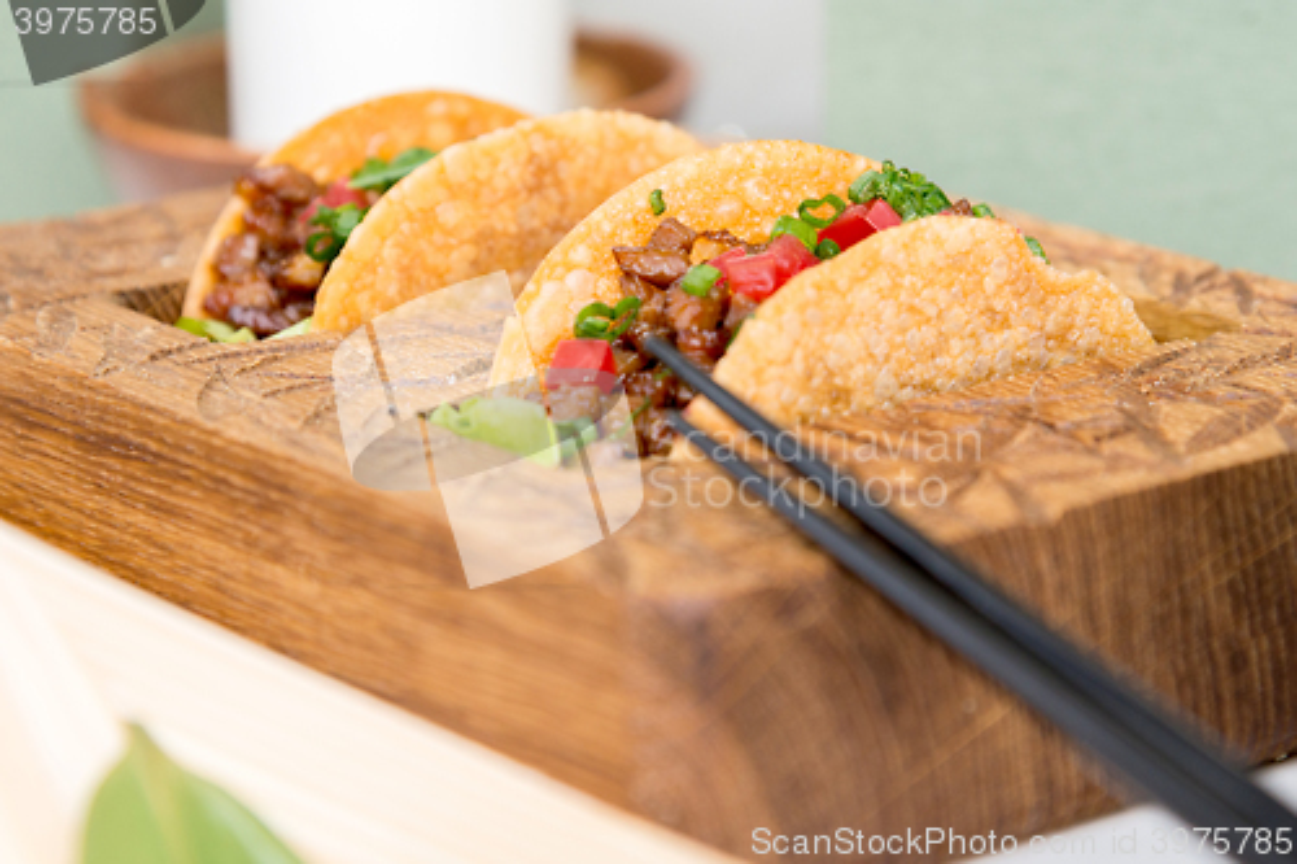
distance from camera to the diced red pepper at column 769, row 268 ... 38 cm.
the yellow corn tortilla at column 841, row 299 longest visible dimension ... 11 cm.
